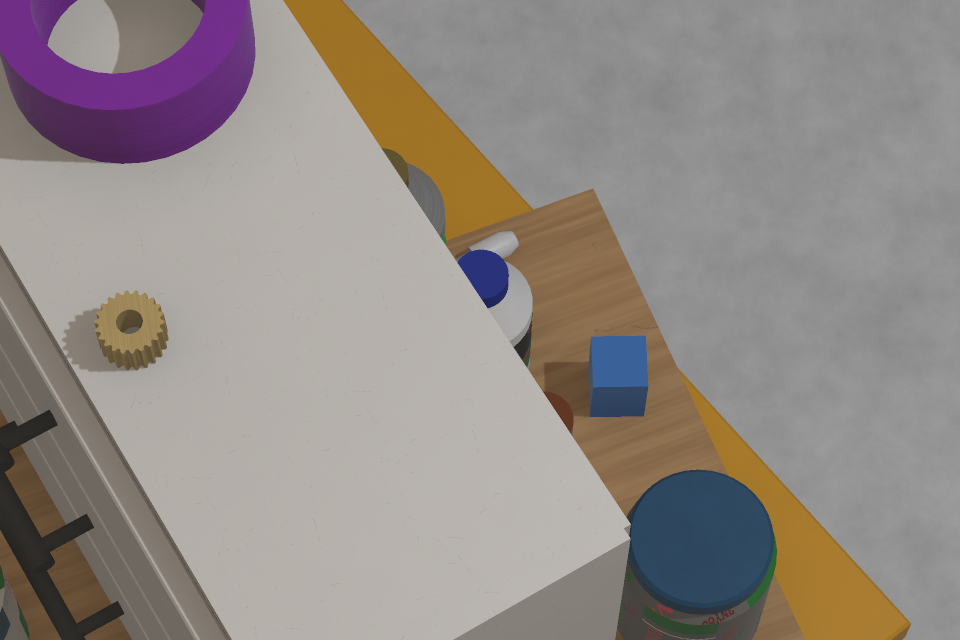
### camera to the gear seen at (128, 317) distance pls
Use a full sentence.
The distance from the camera to the gear seen at (128, 317) is 1.16 meters.

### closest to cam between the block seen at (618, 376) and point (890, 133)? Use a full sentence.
Measured from the camera, the closer of the block seen at (618, 376) and point (890, 133) is the block seen at (618, 376).

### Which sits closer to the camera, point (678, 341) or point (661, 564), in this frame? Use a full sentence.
Between point (678, 341) and point (661, 564), the lens is nearest to point (661, 564).

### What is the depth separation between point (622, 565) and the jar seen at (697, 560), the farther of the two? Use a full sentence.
With point (622, 565) set to zero depth, the jar seen at (697, 560) sits at 0.28 meters.

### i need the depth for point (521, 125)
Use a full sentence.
Seen from the camera, point (521, 125) lies at a depth of 2.67 meters.

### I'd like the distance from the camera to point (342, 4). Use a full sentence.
In this image, the depth of point (342, 4) is roughly 1.70 meters.

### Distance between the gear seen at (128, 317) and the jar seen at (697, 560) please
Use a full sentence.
The actual distance between the gear seen at (128, 317) and the jar seen at (697, 560) is close to 0.40 meters.

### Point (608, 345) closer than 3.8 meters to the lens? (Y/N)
Y

